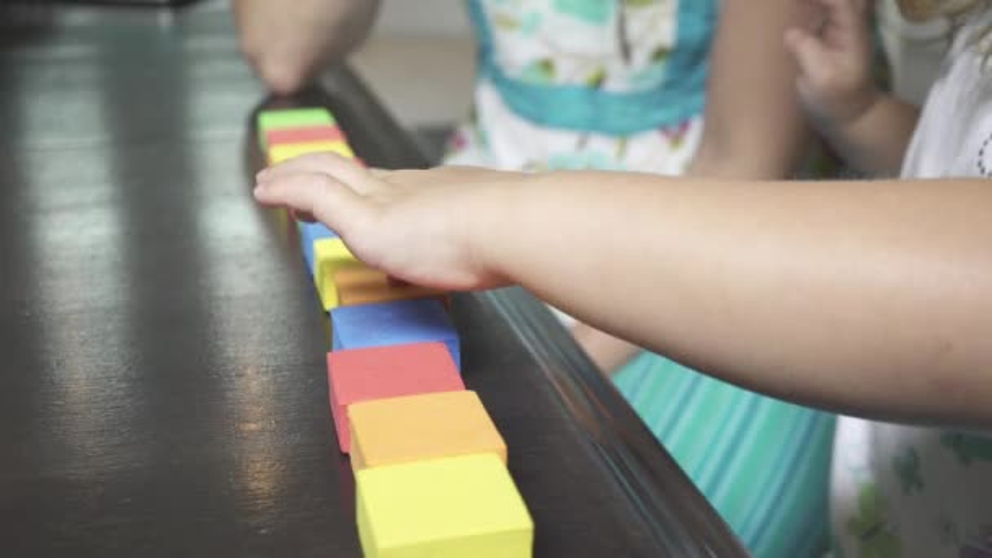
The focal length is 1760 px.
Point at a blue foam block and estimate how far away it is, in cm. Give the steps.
Location: (394, 325)
Endpoints: (332, 323), (454, 327)
Span in the image = √((454 - 332)² + (327 - 323)²) = 122 px
Actual span ≈ 4.0 cm
Depth = focal length · actual span / span in the image = 1760 · 4.0 / 122 = 57.7 cm
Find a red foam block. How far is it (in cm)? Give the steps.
Location: (387, 377)
Endpoints: (332, 392), (452, 359)
Span in the image = √((452 - 332)² + (392 - 359)²) = 124 px
Actual span ≈ 3.8 cm
Depth = focal length · actual span / span in the image = 1760 · 3.8 / 124 = 53.9 cm
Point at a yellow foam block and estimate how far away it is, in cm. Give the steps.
Location: (421, 429)
Endpoints: (351, 433), (495, 425)
Span in the image = √((495 - 351)² + (433 - 425)²) = 144 px
Actual span ≈ 4.1 cm
Depth = focal length · actual span / span in the image = 1760 · 4.1 / 144 = 50.1 cm
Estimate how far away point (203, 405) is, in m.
0.538
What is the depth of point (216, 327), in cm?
59.5
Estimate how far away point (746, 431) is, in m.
0.836
